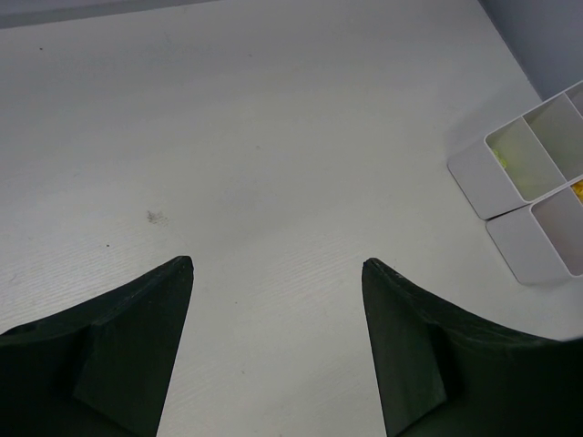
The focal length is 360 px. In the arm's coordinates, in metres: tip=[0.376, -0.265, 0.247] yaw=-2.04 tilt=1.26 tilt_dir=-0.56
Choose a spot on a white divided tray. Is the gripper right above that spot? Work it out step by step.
White divided tray: at (539, 146)
Going straight down, the gripper lands at: (220, 317)
Error right in the image ≈ 0.337 m
Error up in the image ≈ 0.192 m
Image right, in the arm's axes = (cos(yaw), sin(yaw)) = (cos(-2.04), sin(-2.04)) = (-0.452, -0.892)
Image up, in the arm's axes = (-sin(yaw), cos(yaw)) = (0.892, -0.452)
Move = error right * image right + error up * image up = 0.337 * (-0.452, -0.892) + 0.192 * (0.892, -0.452) = (0.019, -0.387) m
Target = tip + move = (0.376, -0.265) + (0.019, -0.387) = (0.395, -0.652) m
Length of the move = sqrt(0.019^2 + (-0.387)^2) = 0.387 m
Lined up (within 0.02 m)? 0.387 >= 0.02, so no
